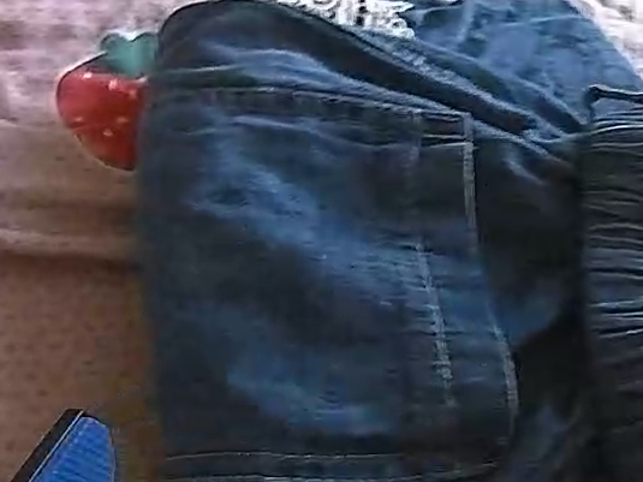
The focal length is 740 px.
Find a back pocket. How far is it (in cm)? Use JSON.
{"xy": [326, 329], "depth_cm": 15.3}
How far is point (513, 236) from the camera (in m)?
0.179
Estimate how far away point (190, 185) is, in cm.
17.0
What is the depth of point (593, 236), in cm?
17.6
